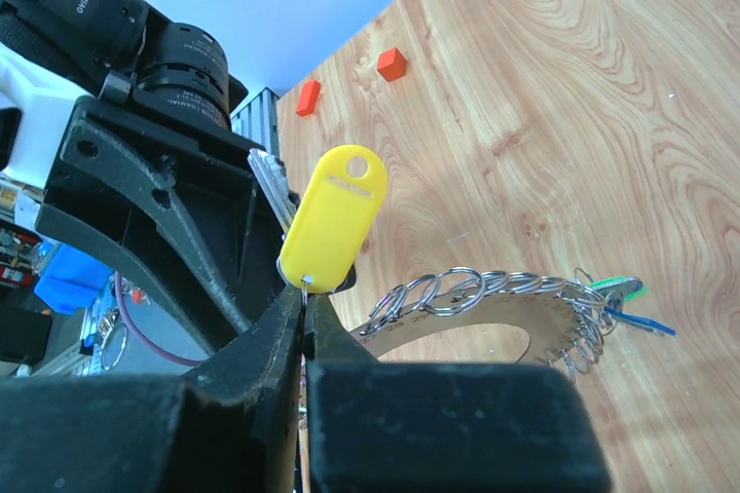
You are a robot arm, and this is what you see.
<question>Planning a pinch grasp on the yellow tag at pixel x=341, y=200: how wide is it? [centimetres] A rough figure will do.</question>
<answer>2 centimetres</answer>
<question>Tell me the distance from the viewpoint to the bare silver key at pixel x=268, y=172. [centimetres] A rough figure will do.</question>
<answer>20 centimetres</answer>
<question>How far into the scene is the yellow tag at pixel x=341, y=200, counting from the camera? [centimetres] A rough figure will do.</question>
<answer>13 centimetres</answer>
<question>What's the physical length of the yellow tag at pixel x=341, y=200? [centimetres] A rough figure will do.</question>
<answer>4 centimetres</answer>
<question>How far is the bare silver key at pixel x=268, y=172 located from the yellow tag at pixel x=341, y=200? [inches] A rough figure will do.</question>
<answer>3 inches</answer>
